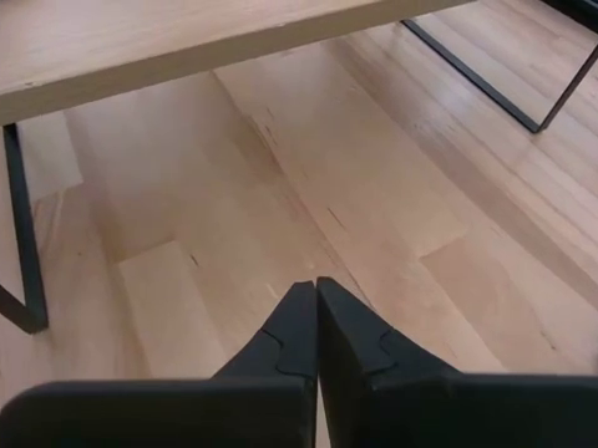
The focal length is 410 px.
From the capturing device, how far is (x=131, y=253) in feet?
0.859

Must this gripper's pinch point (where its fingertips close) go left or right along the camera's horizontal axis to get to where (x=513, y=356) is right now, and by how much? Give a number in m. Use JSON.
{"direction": "right", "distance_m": 0.119}

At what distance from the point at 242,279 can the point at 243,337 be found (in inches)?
1.51

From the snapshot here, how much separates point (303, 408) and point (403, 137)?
32.6cm

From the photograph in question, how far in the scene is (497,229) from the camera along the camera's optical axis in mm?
289

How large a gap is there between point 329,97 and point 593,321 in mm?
256

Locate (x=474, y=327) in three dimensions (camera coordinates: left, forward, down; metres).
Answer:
(-0.105, 0.246, 0.063)

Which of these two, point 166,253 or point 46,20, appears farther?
point 166,253

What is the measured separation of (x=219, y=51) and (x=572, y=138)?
321mm

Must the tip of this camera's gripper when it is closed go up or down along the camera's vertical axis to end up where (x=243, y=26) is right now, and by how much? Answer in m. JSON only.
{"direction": "up", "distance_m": 0.098}

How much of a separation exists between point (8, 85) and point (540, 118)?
38.5cm

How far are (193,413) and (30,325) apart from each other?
24.1 centimetres

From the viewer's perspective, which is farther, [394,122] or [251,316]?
[394,122]

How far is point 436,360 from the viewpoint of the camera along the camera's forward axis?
65 mm

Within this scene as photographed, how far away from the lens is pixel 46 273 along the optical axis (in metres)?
0.250

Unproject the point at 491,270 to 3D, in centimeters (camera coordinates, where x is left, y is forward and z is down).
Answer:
(-12.6, 26.9, 3.1)

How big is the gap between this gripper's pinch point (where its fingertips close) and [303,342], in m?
0.041

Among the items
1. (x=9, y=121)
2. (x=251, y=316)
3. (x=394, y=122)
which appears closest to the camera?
(x=9, y=121)

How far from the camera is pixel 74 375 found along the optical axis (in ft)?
0.708

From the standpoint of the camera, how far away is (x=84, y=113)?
1.112 ft

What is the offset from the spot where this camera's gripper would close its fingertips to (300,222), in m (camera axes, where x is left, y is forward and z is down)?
(0.004, 0.174, -0.020)

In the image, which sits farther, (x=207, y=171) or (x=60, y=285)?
(x=207, y=171)

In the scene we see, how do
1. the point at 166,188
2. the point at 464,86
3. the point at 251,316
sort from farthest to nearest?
the point at 464,86 > the point at 166,188 > the point at 251,316

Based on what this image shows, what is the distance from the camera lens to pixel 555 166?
12.88 inches

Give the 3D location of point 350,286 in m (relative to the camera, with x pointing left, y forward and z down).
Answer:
(-0.032, 0.257, 0.040)

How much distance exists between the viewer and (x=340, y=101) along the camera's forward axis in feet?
1.183

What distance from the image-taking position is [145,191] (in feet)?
0.962
